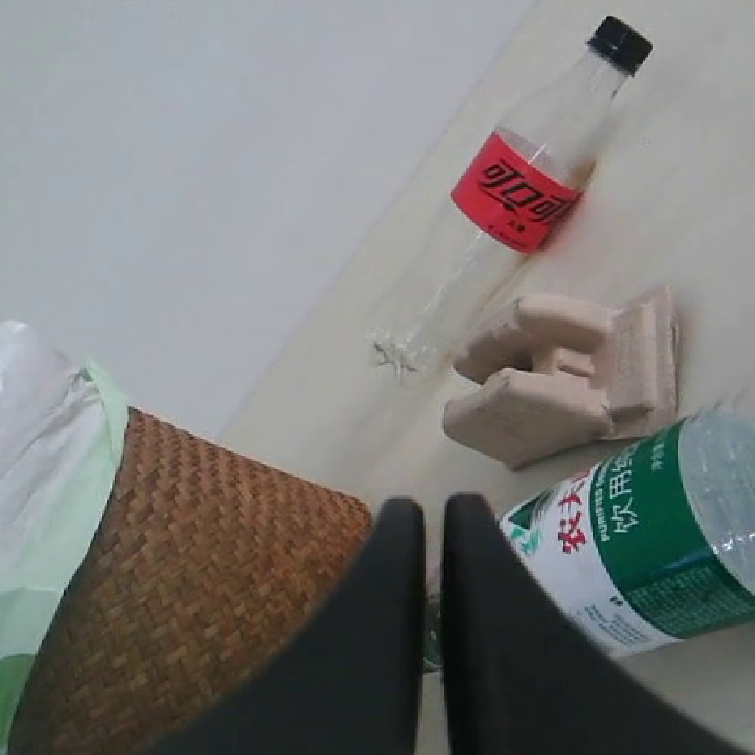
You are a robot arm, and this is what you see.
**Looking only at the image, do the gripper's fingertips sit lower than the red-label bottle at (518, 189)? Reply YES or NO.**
YES.

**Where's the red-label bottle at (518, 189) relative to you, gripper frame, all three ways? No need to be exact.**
Move 2 inches to the right, 0 inches up and 13 inches forward.

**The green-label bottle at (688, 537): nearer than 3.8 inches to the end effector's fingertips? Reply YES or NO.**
NO

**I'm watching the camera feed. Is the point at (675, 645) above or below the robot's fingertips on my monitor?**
The point at (675, 645) appears below the robot's fingertips in the 2D image.

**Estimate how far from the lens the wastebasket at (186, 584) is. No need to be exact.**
That's 16 inches.

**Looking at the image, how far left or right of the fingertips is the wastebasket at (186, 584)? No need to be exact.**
5 inches to the left or so.

